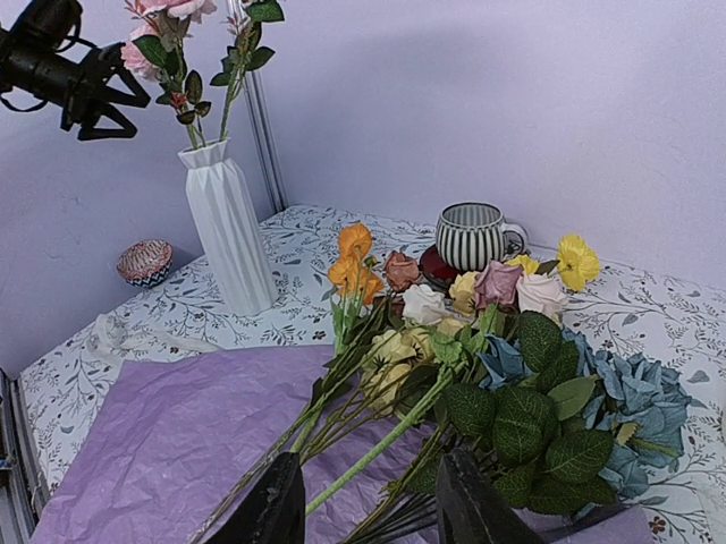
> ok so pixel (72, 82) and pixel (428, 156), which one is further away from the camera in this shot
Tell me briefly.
It's pixel (428, 156).
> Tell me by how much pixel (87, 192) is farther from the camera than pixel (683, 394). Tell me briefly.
Depth difference is 36.0 cm.
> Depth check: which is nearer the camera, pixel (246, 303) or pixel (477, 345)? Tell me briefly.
Pixel (477, 345) is the nearer one.
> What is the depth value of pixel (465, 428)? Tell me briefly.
22.9 cm from the camera.
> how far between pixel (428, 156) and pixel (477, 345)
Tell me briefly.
Roughly 38.4 cm.
